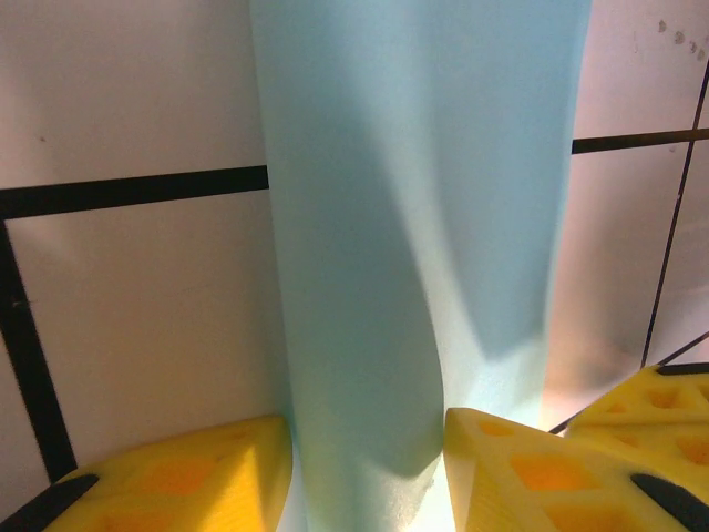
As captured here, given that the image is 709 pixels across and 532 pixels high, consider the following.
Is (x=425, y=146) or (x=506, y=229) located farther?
(x=506, y=229)

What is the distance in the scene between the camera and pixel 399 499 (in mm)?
107

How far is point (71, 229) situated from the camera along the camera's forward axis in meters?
0.062

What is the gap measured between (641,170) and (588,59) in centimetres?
5.0

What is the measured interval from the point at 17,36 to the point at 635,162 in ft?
0.512

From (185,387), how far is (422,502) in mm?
73

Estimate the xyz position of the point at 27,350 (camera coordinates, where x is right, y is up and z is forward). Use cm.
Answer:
(-4.7, -1.2, 6.3)

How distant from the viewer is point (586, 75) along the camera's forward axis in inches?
4.46

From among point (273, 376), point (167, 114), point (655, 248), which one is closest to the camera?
point (167, 114)

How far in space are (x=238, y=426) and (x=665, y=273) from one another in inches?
6.85

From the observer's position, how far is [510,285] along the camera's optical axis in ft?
0.384

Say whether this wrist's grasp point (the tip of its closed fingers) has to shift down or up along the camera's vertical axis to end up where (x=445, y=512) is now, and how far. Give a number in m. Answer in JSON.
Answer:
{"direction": "down", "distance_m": 0.037}

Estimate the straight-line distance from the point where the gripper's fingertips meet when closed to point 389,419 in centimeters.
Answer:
0.8

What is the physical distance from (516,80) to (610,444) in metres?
0.092

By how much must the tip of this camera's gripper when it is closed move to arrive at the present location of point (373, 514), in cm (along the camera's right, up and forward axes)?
(0.4, -2.4, 0.9)

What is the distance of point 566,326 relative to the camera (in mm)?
142

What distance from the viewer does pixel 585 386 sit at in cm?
16.2

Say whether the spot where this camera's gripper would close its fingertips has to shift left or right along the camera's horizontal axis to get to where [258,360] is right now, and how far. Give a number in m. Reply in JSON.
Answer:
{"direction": "left", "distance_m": 0.019}

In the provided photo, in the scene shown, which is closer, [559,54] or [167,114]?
[167,114]

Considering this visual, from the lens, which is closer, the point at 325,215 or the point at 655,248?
the point at 325,215

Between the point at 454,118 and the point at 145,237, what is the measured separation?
0.064 metres

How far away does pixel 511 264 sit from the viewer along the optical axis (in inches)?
4.53

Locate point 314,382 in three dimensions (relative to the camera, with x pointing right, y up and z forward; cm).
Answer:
(-0.8, -2.3, 8.8)

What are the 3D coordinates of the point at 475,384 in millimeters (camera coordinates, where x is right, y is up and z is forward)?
(34, -31, 119)

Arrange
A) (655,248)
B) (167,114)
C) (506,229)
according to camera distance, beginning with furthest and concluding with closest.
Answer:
(655,248) → (506,229) → (167,114)

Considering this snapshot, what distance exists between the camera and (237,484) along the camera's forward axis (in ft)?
0.214

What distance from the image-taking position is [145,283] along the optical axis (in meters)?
0.069
